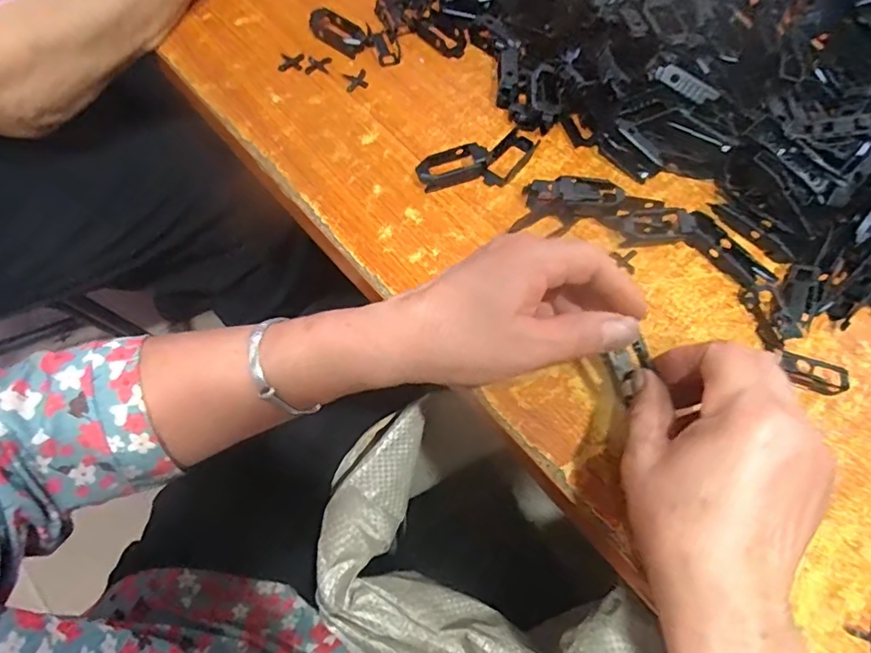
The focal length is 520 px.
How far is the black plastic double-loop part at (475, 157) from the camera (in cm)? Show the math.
Endpoints: (419, 181), (536, 143)
Real size ≈ 8.6 cm
Size in pixels = √((536 - 419)² + (181 - 143)²) = 123 px
Distance = focal length × real size / size in pixels = 520 × 8.6 / 123 = 36.4 cm
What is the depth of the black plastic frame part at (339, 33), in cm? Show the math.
Endpoints: (312, 11), (369, 46)
Real size ≈ 5.2 cm
Size in pixels = √((369 - 312)² + (46 - 11)²) = 67 px
Distance = focal length × real size / size in pixels = 520 × 5.2 / 67 = 40.4 cm
